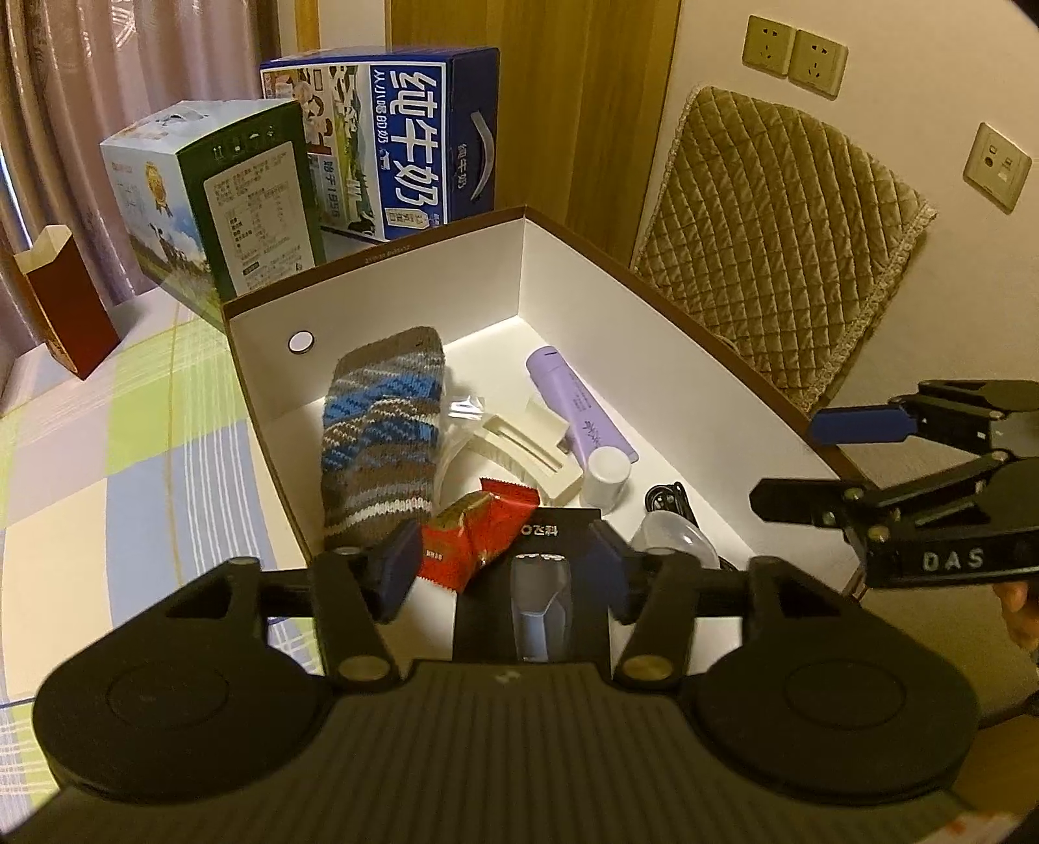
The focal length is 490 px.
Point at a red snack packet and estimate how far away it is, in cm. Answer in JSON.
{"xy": [481, 522], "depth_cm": 23.1}
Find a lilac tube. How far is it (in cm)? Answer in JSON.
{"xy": [560, 388], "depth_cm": 35.6}
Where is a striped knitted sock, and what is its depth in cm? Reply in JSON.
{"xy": [380, 437], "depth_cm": 26.7}
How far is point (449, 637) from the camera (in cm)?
25.7
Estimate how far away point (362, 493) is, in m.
0.258
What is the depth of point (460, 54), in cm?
33.7
